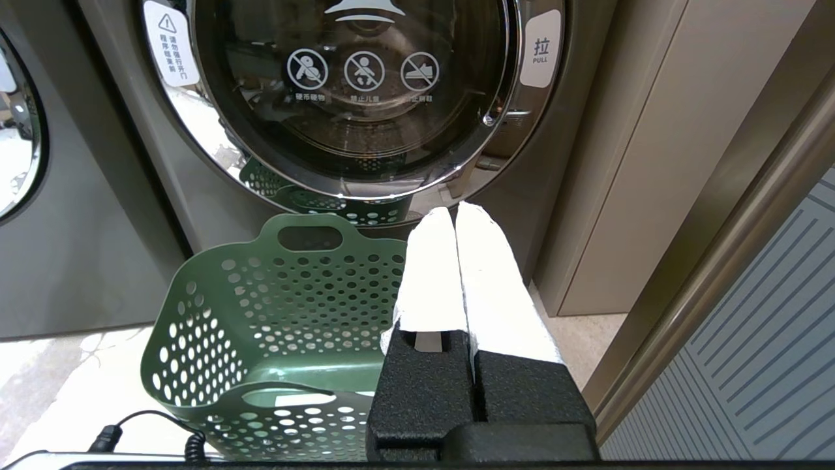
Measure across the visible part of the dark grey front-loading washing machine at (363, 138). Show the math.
Physical size ≈ 65.6 cm
Edge pixels: (144, 138), (573, 138)
Size in pixels = 573 − 144 = 429 px
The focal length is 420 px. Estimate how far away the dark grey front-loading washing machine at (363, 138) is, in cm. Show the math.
Depth = focal length × physical size ÷ size in pixels = 420 × 65.6 ÷ 429 = 64.2 cm
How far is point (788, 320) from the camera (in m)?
0.309
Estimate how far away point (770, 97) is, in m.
0.303
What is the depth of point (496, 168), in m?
0.673
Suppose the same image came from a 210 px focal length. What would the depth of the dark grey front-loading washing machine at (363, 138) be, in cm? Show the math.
Depth = focal length × physical size ÷ size in pixels = 210 × 65.6 ÷ 429 = 32.1 cm
